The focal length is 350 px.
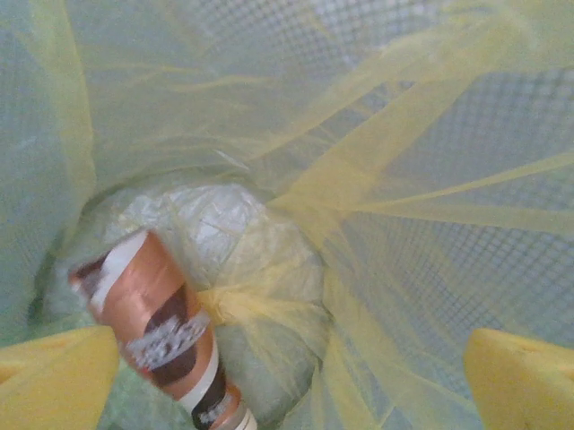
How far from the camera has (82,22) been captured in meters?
0.100

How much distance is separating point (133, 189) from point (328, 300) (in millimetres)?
176

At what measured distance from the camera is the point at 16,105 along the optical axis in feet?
0.404

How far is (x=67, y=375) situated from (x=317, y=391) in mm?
208

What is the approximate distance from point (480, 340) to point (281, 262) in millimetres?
205

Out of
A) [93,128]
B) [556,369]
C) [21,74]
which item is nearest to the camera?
[556,369]

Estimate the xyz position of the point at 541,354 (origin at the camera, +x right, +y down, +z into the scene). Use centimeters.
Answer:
(5.4, 3.0, 7.4)

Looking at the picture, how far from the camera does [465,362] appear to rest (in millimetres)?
94

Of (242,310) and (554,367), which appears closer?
(554,367)

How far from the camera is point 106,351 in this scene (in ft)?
0.289

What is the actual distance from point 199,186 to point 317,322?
0.476 feet

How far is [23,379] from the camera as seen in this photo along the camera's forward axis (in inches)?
2.50

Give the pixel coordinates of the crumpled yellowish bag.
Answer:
(377, 179)

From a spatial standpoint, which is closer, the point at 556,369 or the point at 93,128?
the point at 556,369

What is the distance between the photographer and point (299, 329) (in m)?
0.282

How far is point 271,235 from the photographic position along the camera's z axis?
0.938 feet

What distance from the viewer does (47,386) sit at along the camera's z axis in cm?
6.8

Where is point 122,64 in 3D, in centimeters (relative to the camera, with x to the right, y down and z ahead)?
(-5.9, -5.2, 12.2)
